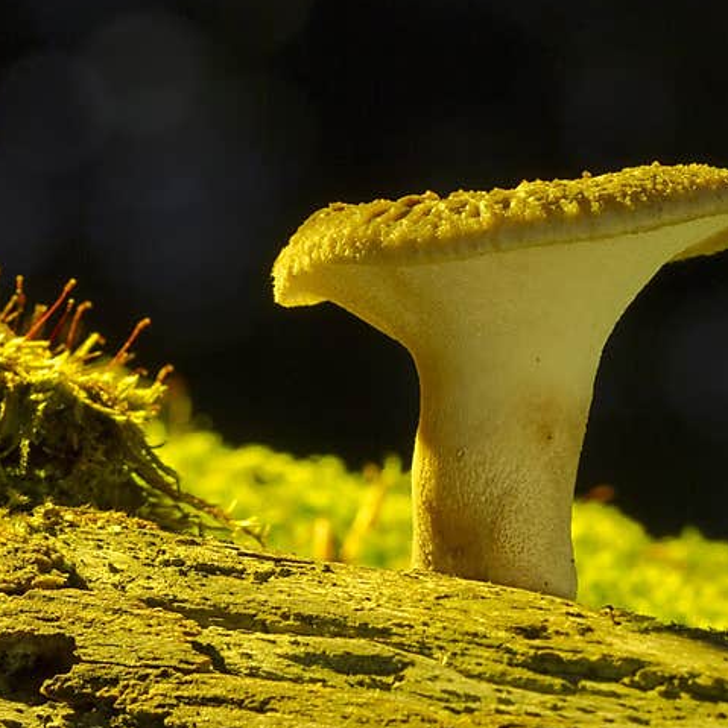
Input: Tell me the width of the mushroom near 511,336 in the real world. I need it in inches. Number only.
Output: 1.8
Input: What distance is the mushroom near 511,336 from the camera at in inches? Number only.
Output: 7.5
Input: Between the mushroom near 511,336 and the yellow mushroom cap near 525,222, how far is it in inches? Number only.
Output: 0.8
